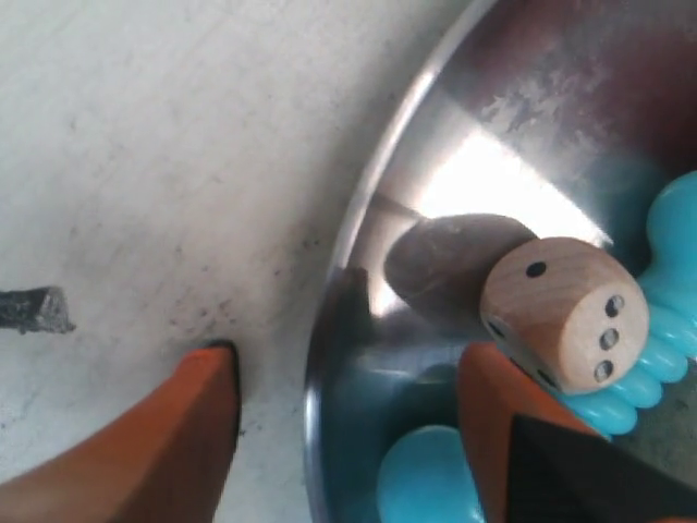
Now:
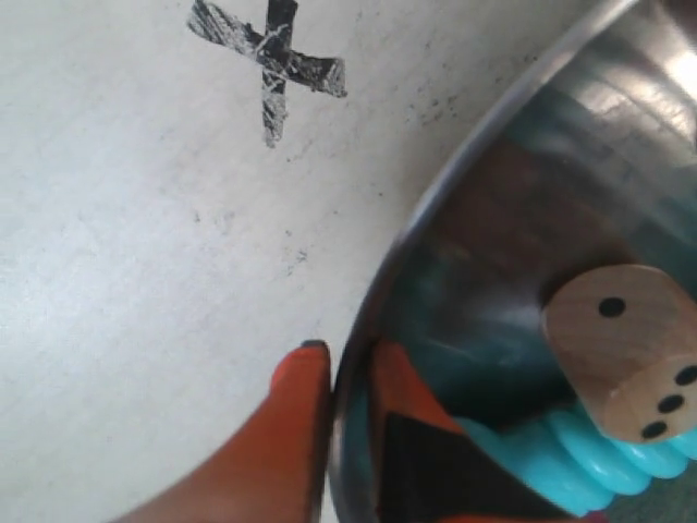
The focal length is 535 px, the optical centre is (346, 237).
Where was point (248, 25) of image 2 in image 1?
out of view
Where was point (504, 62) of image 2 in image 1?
[279, 253]
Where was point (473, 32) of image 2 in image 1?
[232, 226]
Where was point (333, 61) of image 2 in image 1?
[45, 292]
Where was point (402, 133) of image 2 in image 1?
[165, 357]
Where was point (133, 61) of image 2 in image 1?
out of view
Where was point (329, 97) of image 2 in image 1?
[48, 336]
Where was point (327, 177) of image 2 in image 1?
[68, 433]
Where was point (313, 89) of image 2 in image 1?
[21, 332]
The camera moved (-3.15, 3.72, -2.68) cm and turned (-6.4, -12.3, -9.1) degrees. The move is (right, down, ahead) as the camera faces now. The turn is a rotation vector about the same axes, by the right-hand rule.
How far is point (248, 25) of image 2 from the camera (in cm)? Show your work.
In image 1: out of view, so can't triangulate
Depth by eye: about 13.7 cm
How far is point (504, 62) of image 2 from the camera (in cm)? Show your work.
In image 1: (279, 253)
Lens distortion: small
Corrected for the turn = (279, 253) rotated by (6.4, 12.3, 9.1) degrees = (397, 192)
Disparity in y = 192 - 62 = 130 px
Pixels from centre = 192 - 237 = -45 px
Depth = (focal length * move down - pixels from centre * move ahead) / disparity = (535 * 3.72 - (-45) * (-2.68)) / 130 = (1990.2 - 120.6) / 130 = 1869.6 / 130 = 14.4 cm
